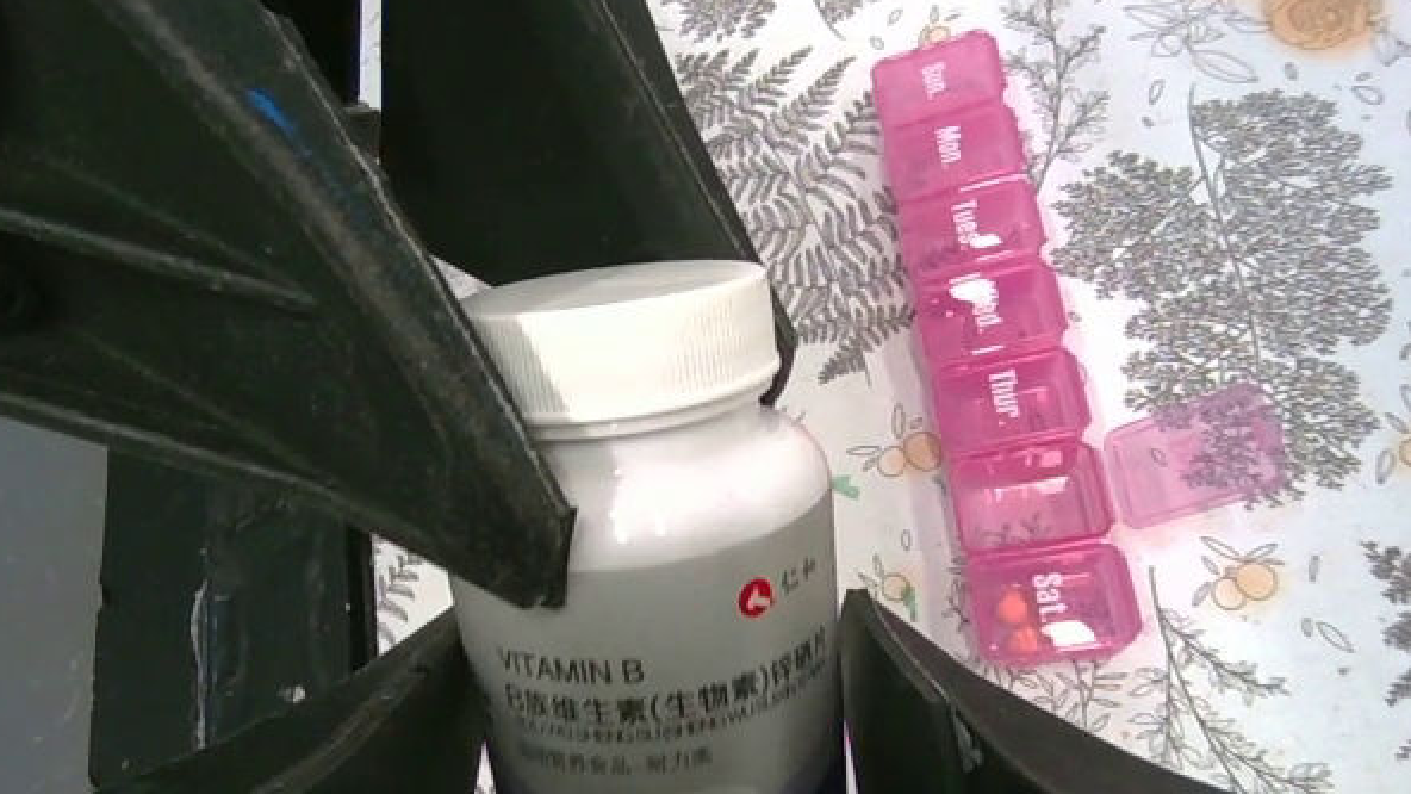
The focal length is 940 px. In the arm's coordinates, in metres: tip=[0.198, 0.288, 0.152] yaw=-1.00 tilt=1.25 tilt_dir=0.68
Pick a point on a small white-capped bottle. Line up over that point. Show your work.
Small white-capped bottle: at (666, 716)
Where the gripper would land: (666, 619)
Gap right in the picture ≈ 0.013 m
Gap up in the picture ≈ -0.020 m
Picture right, in the arm's axes = (cos(yaw), sin(yaw)) = (cos(-1.00), sin(-1.00)) = (0.540, -0.841)
Picture up, in the arm's axes = (-sin(yaw), cos(yaw)) = (0.841, 0.540)
Move = gap right × picture right + gap up × picture up = 0.013 × (0.540, -0.841) + (-0.020) × (0.841, 0.540) = (-0.010, -0.022) m
Target = tip + move = (0.198, 0.288) + (-0.010, -0.022) = (0.188, 0.266) m
Distance to move = √((-0.010)² + (-0.022)²) = 0.024 m
Lined up before the move (within 0.02 m)? 0.024 ≥ 0.02, so no
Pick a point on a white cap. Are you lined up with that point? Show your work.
White cap: at (618, 344)
Where the gripper would land: (666, 619)
Gap right in the picture ≈ 0.016 m, ignoring height (the point only appears left of the landing spot because of the viewpoint)
Gap up in the picture ≈ 0.014 m
Picture right, in the arm's axes = (cos(yaw), sin(yaw)) = (cos(-1.00), sin(-1.00)) = (0.540, -0.841)
Picture up, in the arm's axes = (-sin(yaw), cos(yaw)) = (0.841, 0.540)
Move = gap right × picture right + gap up × picture up = 0.016 × (0.540, -0.841) + 0.014 × (0.841, 0.540) = (0.020, -0.006) m
Target = tip + move = (0.198, 0.288) + (0.020, -0.006) = (0.218, 0.282) m
Distance to move = √(0.020² + (-0.006)²) = 0.021 m
Lined up (within 0.02 m)? 0.021 ≥ 0.02, so no
